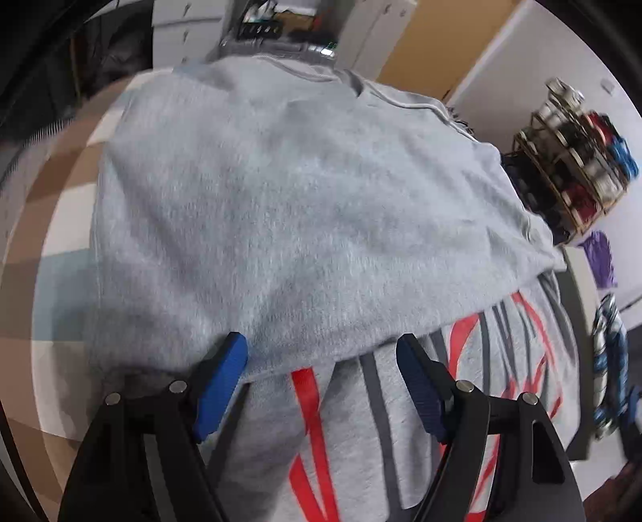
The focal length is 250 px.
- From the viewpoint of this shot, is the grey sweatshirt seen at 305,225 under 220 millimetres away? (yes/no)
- yes
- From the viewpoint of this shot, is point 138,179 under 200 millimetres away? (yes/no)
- yes
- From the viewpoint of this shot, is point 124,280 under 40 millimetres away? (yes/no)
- no
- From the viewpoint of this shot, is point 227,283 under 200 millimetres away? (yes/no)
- yes
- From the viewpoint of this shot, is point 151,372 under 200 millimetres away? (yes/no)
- yes
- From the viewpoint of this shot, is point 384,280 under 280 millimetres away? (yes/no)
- yes
